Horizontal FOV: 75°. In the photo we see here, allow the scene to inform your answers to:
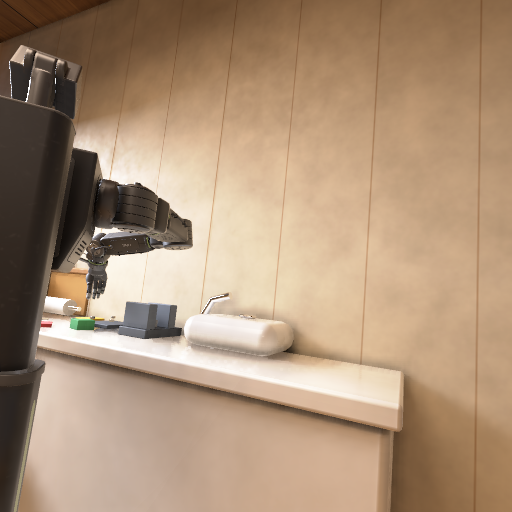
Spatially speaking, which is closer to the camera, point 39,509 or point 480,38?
point 39,509

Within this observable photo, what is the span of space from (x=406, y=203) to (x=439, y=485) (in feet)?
2.612

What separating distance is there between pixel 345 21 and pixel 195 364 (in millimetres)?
1294

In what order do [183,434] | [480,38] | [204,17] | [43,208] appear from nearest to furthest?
[43,208] < [183,434] < [480,38] < [204,17]

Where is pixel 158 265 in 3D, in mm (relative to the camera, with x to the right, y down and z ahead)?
(-410, 40, 1401)

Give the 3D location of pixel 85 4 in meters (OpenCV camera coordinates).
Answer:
(-0.954, -1.407, 1.864)

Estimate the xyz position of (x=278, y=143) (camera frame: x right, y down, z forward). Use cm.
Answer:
(8.5, -42.6, 126.1)

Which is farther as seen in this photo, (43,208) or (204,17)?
(204,17)

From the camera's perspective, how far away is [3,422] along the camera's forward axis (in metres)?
0.451

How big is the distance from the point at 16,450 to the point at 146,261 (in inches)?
39.61

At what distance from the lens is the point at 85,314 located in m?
1.522

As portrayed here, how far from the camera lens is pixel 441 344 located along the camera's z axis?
94.6cm

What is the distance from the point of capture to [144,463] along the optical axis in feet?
2.749

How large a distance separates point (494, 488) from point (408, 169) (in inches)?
35.46

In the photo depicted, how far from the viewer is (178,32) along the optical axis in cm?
157.1

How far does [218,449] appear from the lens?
76.5cm

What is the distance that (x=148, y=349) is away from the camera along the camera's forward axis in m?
0.924

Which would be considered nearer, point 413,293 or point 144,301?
point 413,293

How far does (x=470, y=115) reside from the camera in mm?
1009

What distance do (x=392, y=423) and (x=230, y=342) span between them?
506 millimetres

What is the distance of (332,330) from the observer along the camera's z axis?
107.3 centimetres

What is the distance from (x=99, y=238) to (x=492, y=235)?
1.198m

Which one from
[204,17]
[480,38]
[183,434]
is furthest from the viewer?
[204,17]
